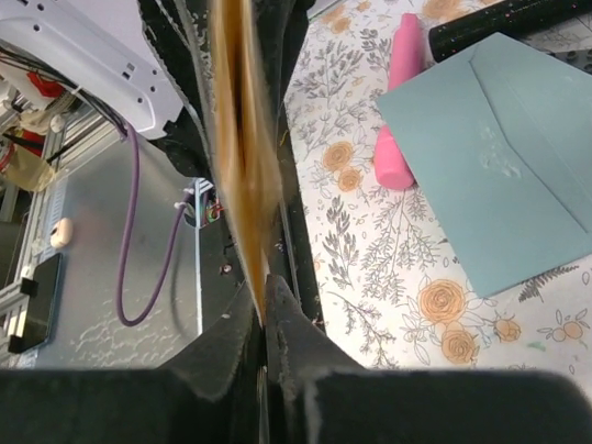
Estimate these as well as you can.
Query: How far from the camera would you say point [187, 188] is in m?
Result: 0.684
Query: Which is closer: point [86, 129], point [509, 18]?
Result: point [509, 18]
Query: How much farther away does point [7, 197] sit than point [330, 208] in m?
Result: 2.124
